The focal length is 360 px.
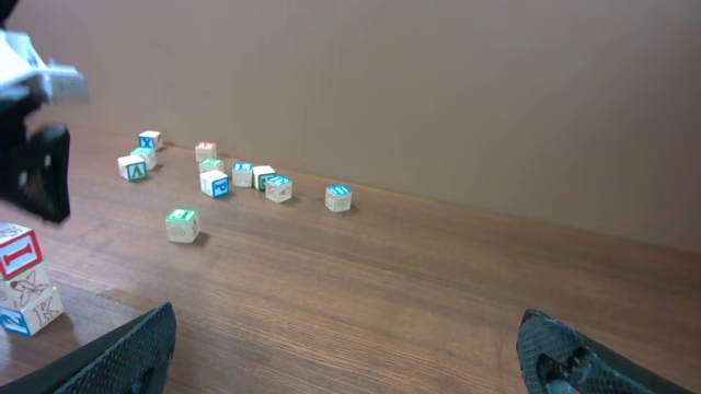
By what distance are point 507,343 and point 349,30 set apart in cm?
47.7

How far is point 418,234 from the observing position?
514 mm

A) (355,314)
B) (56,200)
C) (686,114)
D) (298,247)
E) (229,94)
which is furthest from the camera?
(229,94)

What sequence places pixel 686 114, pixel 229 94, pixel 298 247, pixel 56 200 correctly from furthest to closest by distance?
pixel 229 94 → pixel 686 114 → pixel 298 247 → pixel 56 200

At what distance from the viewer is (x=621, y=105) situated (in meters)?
0.499

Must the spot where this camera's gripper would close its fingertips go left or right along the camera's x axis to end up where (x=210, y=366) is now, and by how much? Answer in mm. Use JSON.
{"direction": "left", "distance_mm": 111}

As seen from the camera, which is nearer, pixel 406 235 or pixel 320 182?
pixel 406 235

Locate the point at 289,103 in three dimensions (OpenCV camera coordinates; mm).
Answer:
(-101, -164, 629)

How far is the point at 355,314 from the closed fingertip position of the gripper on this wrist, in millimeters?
276

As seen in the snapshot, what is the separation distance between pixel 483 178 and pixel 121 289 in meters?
0.530

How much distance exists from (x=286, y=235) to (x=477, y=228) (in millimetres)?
292

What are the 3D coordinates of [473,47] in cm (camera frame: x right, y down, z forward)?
(18.5, -21.7, 51.7)

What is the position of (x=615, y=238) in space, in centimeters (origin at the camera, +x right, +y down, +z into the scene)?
(43.4, 6.9, 57.1)

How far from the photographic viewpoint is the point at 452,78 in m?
0.542

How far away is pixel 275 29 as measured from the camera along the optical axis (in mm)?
581

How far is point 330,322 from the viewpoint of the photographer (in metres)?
0.344

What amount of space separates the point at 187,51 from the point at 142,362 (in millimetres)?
677

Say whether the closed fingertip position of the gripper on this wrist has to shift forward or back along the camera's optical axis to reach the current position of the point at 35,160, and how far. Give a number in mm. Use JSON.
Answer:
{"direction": "forward", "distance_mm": 149}

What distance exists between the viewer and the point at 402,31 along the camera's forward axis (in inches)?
20.97

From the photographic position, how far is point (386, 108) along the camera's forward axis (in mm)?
588

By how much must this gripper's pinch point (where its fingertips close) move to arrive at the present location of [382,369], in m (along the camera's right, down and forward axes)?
(0.031, 0.113, 0.207)

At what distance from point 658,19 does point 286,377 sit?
603 mm

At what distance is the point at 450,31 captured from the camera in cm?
51.6

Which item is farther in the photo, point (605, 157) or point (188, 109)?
point (188, 109)

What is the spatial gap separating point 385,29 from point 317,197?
0.925 ft

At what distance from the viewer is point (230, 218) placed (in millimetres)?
499

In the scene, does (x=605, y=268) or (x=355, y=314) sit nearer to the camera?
(x=355, y=314)
